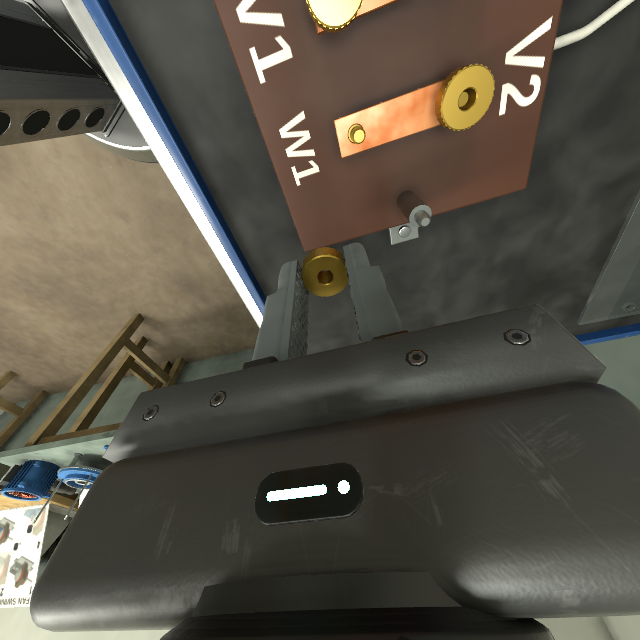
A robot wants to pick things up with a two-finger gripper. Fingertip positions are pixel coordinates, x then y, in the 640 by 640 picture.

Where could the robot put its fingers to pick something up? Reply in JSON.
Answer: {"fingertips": [[384, 185], [434, 222]]}

